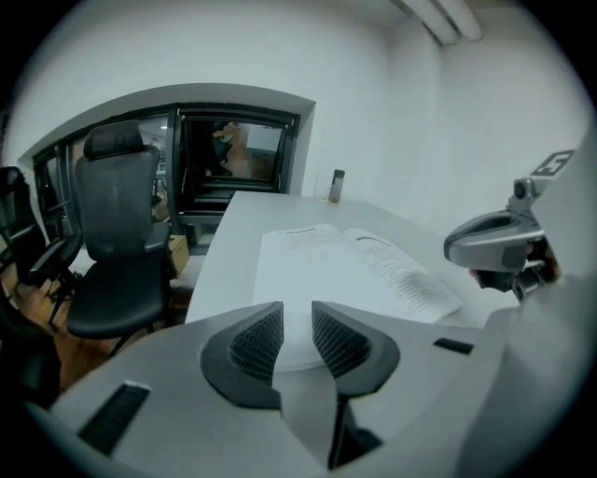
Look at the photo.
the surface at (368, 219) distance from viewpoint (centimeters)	57.1
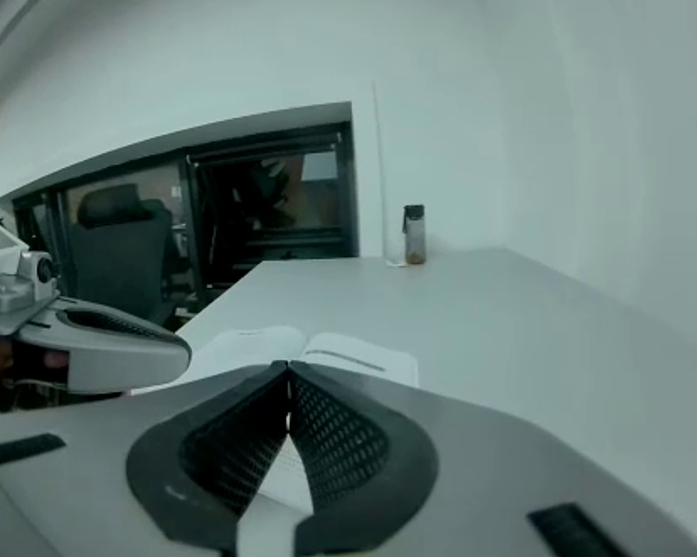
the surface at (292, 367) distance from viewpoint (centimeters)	10.3
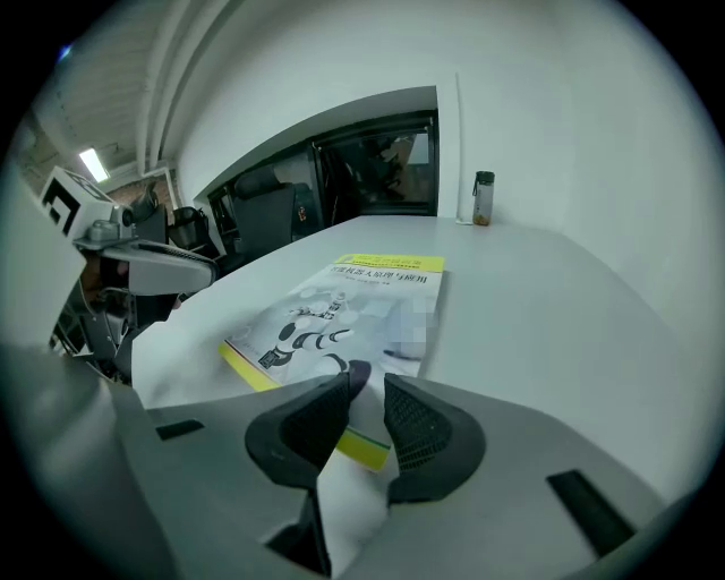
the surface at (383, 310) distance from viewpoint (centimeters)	17.2
